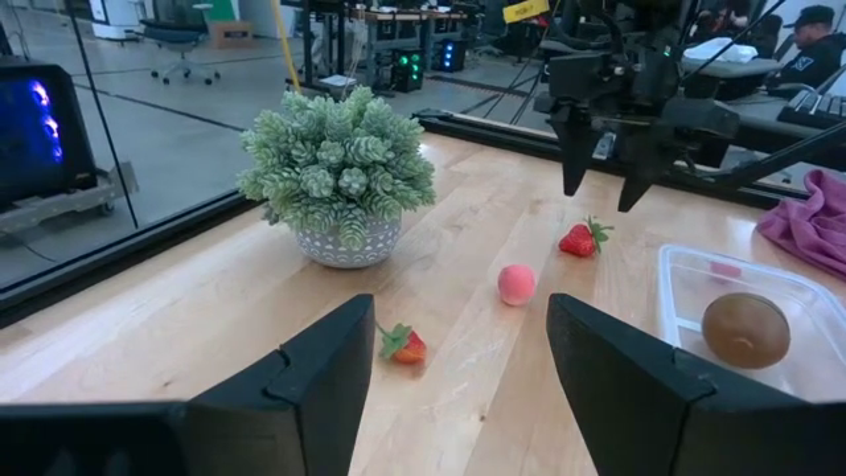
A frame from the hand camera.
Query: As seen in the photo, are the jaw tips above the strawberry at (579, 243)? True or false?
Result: false
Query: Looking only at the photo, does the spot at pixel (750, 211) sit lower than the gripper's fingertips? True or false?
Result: false
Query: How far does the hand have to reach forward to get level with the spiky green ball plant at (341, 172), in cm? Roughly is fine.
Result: about 21 centimeters
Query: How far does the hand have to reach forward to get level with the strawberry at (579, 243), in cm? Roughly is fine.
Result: about 31 centimeters
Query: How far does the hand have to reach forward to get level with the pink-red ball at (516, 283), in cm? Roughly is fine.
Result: about 21 centimeters
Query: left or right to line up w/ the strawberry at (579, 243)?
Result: right
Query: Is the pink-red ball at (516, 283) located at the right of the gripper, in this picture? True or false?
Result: true
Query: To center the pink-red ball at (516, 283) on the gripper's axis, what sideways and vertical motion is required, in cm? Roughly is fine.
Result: right: 6 centimeters; down: 9 centimeters
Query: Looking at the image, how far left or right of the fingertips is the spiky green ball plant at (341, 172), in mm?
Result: left: 72 millimeters
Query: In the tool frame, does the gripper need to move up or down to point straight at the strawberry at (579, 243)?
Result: down
